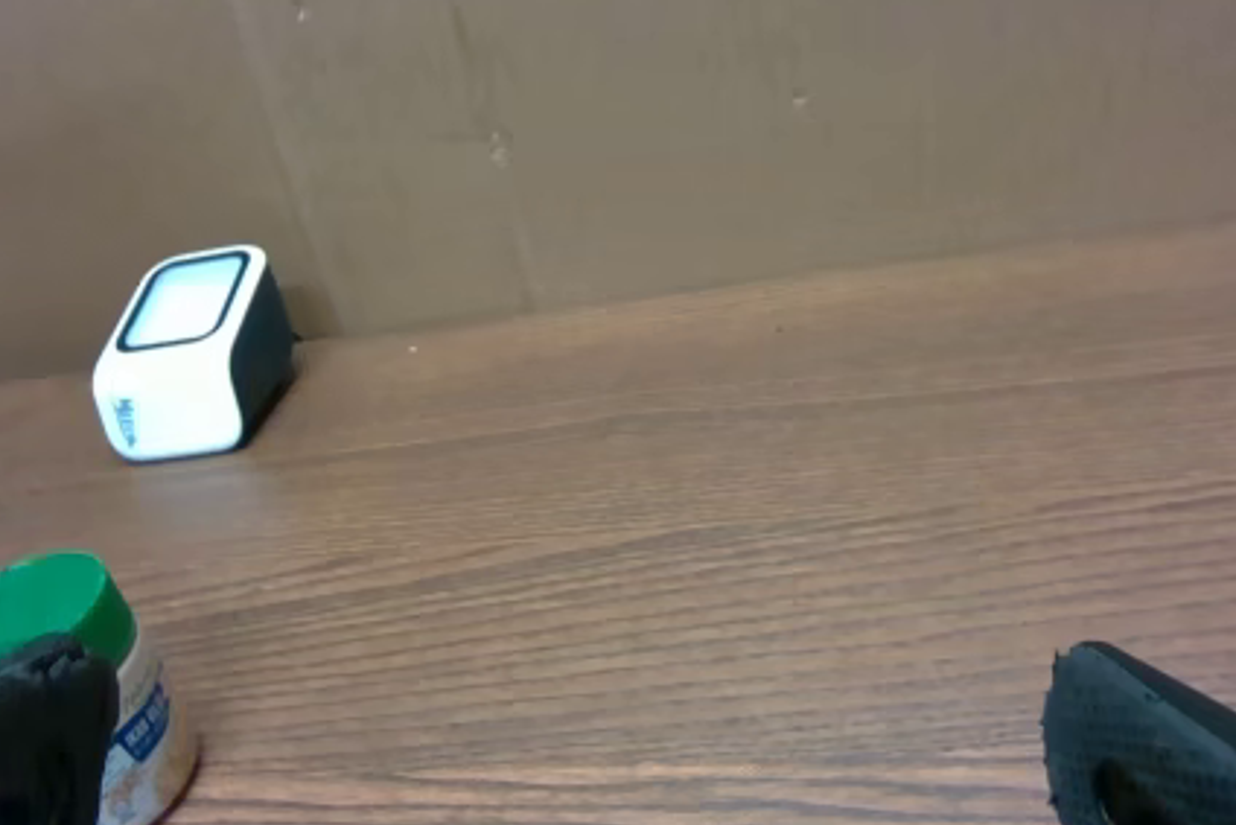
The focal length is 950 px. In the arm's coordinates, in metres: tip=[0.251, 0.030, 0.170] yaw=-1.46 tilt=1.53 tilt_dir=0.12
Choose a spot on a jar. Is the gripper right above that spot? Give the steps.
Jar: at (53, 593)
Going straight down, the gripper lands: below the image
Offset right in the image ≈ -0.206 m
Offset up in the image ≈ 0.171 m
Image right, in the arm's axes = (cos(yaw), sin(yaw)) = (cos(-1.46), sin(-1.46)) = (0.111, -0.994)
Image up, in the arm's axes = (-sin(yaw), cos(yaw)) = (0.994, 0.111)
Move = offset right × image right + offset up × image up = -0.206 × (0.111, -0.994) + 0.171 × (0.994, 0.111) = (0.147, 0.224) m
Goal = tip + move = (0.251, 0.030) + (0.147, 0.224) = (0.398, 0.254) m
Length of the move = √(0.147² + 0.224²) = 0.268 m
Lined up (within 0.02 m)? 0.268 ≥ 0.02, so no
